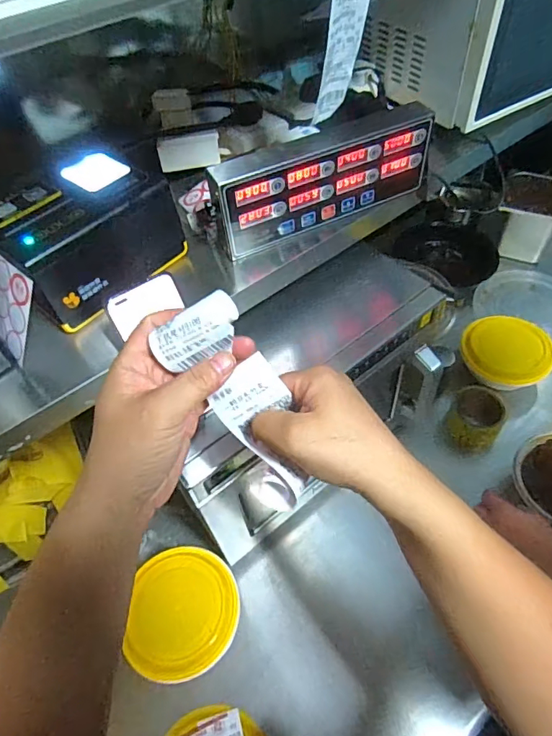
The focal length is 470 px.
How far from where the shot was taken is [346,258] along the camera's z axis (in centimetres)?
67.2

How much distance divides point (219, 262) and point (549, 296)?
2.587ft

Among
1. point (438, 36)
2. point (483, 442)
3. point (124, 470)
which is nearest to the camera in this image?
point (124, 470)

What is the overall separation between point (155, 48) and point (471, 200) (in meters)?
0.774

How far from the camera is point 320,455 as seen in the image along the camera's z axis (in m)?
0.306

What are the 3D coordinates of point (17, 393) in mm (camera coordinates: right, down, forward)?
(-309, 29, 566)

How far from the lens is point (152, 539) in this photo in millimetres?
826

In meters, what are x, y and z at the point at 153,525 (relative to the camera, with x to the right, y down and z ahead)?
(-0.212, 0.271, 0.829)

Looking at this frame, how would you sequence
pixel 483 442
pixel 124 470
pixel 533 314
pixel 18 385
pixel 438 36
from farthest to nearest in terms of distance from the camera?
1. pixel 533 314
2. pixel 483 442
3. pixel 438 36
4. pixel 18 385
5. pixel 124 470

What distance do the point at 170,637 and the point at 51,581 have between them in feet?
1.459

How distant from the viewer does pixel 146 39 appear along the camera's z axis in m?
0.928

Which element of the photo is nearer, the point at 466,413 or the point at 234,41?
the point at 234,41

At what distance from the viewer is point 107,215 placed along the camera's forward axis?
0.502 m

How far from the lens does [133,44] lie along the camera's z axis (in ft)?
3.025

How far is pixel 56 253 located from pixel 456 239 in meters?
0.947

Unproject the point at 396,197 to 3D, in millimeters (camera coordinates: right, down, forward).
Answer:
(169, -239, 646)

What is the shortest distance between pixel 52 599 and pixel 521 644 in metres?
0.286

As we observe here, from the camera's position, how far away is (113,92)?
0.943 meters

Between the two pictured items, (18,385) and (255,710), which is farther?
(255,710)

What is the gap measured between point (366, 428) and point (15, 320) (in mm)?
395

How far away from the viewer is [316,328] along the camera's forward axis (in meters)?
0.662

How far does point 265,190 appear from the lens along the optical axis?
54.3cm
